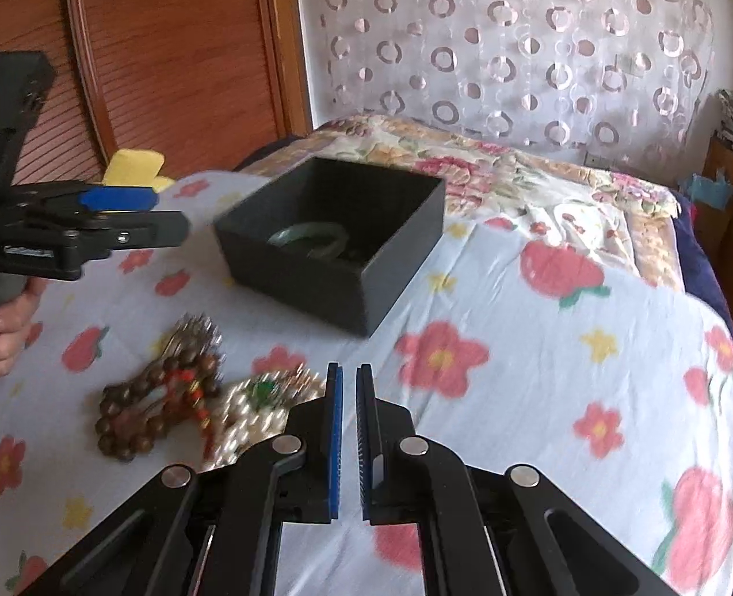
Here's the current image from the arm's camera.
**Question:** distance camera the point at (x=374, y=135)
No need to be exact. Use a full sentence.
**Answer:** The point at (x=374, y=135) lies at roughly 117 centimeters from the camera.

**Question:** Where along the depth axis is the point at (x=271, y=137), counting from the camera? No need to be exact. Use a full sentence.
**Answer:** Measured from the camera, the point at (x=271, y=137) is 123 centimeters away.

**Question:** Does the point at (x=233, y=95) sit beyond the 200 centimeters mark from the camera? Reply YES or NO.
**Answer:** NO

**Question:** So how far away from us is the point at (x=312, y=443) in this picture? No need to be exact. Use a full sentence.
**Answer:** Measured from the camera, the point at (x=312, y=443) is 8 centimeters away.

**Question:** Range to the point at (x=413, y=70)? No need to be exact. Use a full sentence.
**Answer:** The point at (x=413, y=70) sits 171 centimeters from the camera.

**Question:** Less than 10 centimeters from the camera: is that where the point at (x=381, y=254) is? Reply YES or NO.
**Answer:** NO

